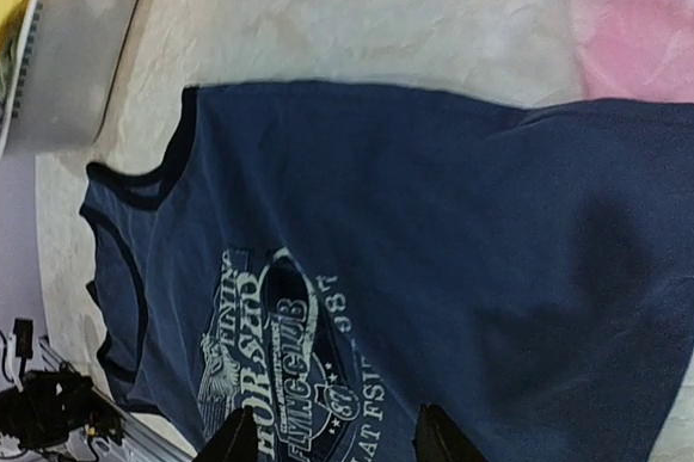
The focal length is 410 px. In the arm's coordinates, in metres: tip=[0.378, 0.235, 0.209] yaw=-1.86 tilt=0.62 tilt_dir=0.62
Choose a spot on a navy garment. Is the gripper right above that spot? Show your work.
Navy garment: at (338, 257)
Where the gripper would land: (475, 275)
Gap right in the image: about -0.104 m
Gap up in the image: about 0.008 m
Image right, in the arm's axes = (cos(yaw), sin(yaw)) = (cos(-1.86), sin(-1.86)) = (-0.285, -0.958)
Image up, in the arm's axes = (-sin(yaw), cos(yaw)) = (0.958, -0.285)
Move = gap right * image right + gap up * image up = -0.104 * (-0.285, -0.958) + 0.008 * (0.958, -0.285) = (0.037, 0.097) m
New position = tip + move = (0.378, 0.235) + (0.037, 0.097) = (0.415, 0.332) m
Distance to move = sqrt(0.037^2 + 0.097^2) = 0.104 m
Lined up (within 0.02 m)? 0.104 >= 0.02, so no
